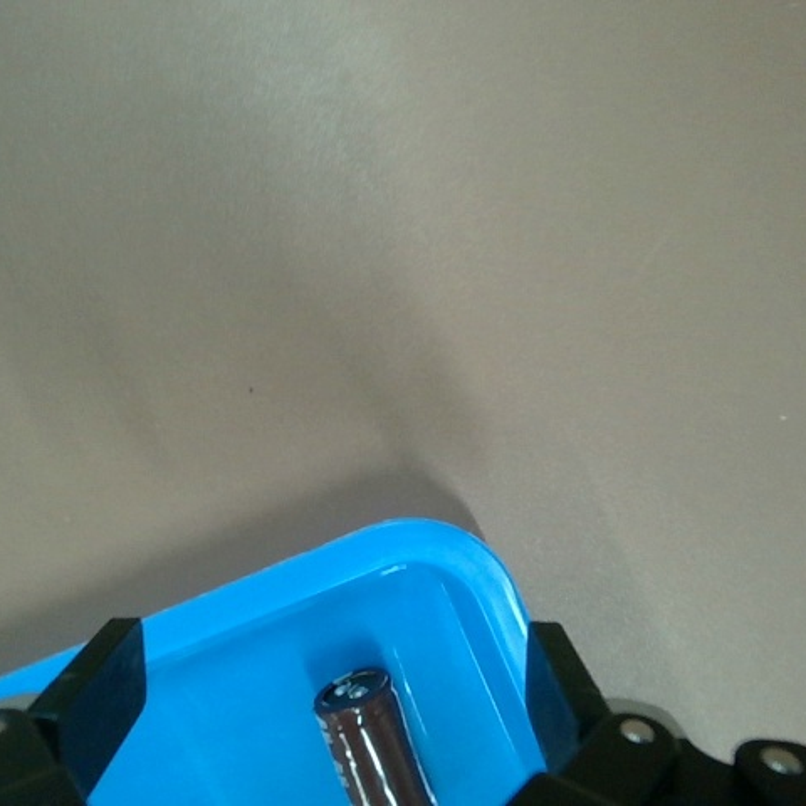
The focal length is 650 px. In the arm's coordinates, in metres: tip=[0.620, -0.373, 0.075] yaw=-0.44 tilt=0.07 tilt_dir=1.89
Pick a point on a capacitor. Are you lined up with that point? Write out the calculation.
Capacitor: pixel (375, 744)
Spot straight below the gripper: (352, 595)
Error right in the image ~ 0.006 m
Error up in the image ~ -0.053 m
Image right, in the arm's axes = (cos(yaw), sin(yaw)) = (cos(-0.44), sin(-0.44)) = (0.905, -0.426)
Image up, in the arm's axes = (-sin(yaw), cos(yaw)) = (0.426, 0.905)
Move = error right * image right + error up * image up = 0.006 * (0.905, -0.426) + (-0.053) * (0.426, 0.905) = (-0.017, -0.051) m
Target = tip + move = (0.620, -0.373) + (-0.017, -0.051) = (0.603, -0.424) m
Distance to move = sqrt((-0.017)**2 + (-0.051)**2) = 0.054 m
Lined up (within 0.02 m)? 0.054 >= 0.02, so no
